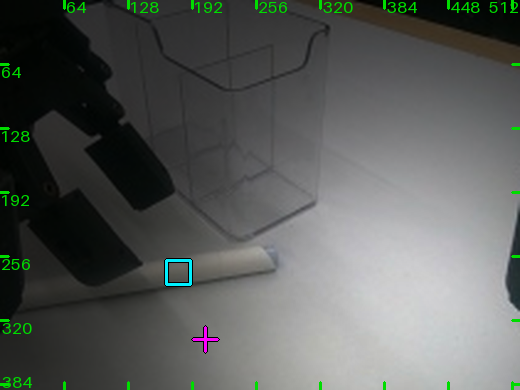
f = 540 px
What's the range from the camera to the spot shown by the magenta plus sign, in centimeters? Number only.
22.7
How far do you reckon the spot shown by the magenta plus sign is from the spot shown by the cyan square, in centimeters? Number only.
3.4
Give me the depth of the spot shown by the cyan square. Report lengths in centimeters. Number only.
24.6
